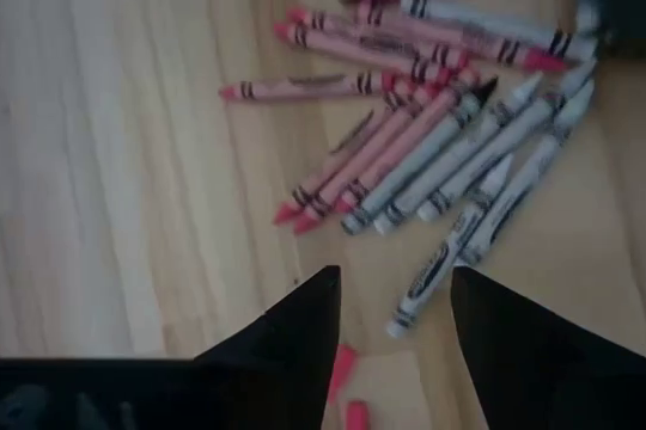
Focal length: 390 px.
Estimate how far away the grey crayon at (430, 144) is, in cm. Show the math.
True size ~ 9.4 cm
Endpoints: (347, 231), (496, 78)
Size in pixels = sqrt((496 - 347)**2 + (231 - 78)**2) = 214 px
Distance from the camera = focal length * true size / size in pixels = 390 * 9.4 / 214 = 17.1 cm
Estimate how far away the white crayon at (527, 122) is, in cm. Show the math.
True size ~ 9.4 cm
Endpoints: (421, 218), (595, 61)
Size in pixels = sqrt((595 - 421)**2 + (218 - 61)**2) = 234 px
Distance from the camera = focal length * true size / size in pixels = 390 * 9.4 / 234 = 15.7 cm
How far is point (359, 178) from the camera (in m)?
0.180
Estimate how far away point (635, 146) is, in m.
0.151
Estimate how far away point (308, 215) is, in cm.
18.6
